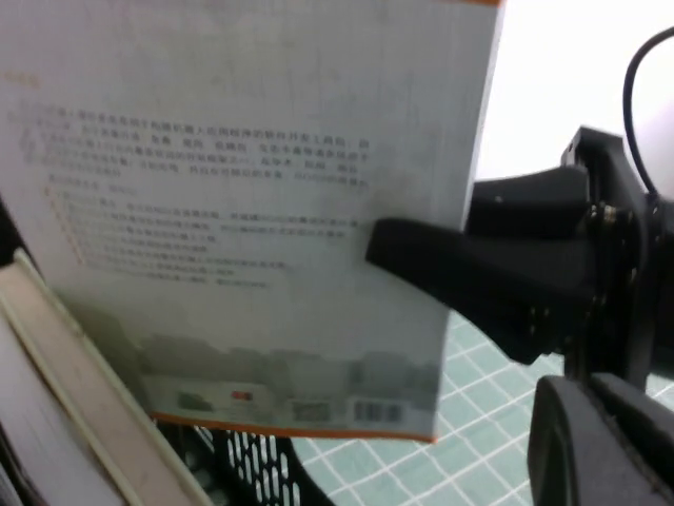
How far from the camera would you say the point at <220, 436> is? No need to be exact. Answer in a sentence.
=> The point at <220, 436> lies at roughly 54 cm from the camera.
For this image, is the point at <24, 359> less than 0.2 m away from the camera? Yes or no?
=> no
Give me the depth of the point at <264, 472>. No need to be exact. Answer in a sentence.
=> The point at <264, 472> has a depth from the camera of 51 cm.
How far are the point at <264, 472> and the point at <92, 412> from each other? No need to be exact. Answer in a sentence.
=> A straight line from the point at <264, 472> to the point at <92, 412> would be 28 cm long.
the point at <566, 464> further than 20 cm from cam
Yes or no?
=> no
